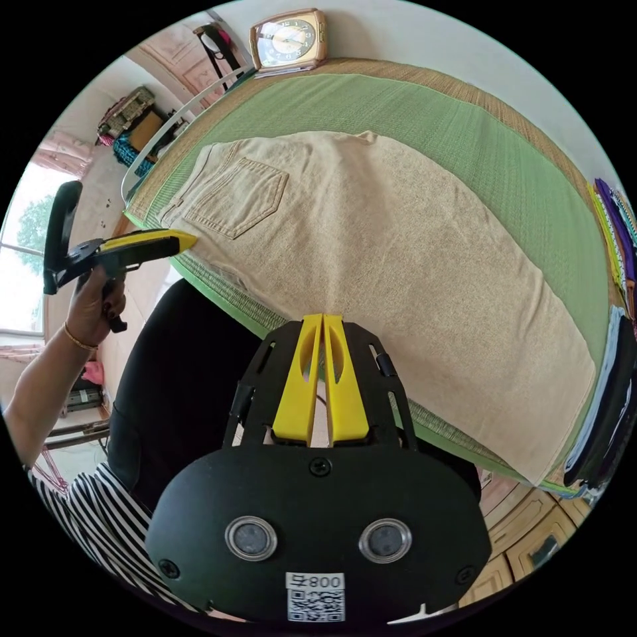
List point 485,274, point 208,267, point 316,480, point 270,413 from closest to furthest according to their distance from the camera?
1. point 316,480
2. point 270,413
3. point 485,274
4. point 208,267

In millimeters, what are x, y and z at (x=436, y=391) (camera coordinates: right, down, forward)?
(134, 80, 185)

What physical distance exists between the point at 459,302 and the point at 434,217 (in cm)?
11.3

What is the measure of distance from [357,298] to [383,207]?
12.7cm

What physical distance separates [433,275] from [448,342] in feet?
0.26

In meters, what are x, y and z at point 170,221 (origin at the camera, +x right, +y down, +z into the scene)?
(-0.314, -0.211, 0.277)

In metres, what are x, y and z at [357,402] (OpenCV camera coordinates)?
(0.014, 0.031, 0.070)

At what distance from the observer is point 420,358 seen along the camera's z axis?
19.4cm

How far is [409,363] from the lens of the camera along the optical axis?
19.6cm

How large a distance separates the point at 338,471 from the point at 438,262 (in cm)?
23.2

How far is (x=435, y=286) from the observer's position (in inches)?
7.64

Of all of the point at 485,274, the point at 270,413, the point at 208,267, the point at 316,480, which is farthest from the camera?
the point at 208,267

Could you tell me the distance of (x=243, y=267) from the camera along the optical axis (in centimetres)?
23.7

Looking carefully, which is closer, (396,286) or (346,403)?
(346,403)

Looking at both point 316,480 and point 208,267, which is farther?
point 208,267

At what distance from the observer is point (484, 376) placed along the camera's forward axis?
17.1cm

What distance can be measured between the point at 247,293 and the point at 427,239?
242 millimetres

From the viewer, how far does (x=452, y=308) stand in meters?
0.19

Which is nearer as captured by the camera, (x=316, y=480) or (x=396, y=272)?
(x=316, y=480)

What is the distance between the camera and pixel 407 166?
192mm

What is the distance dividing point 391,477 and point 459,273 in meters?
0.23

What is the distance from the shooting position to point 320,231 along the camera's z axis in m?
0.22

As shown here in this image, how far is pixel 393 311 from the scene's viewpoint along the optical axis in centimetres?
20.5
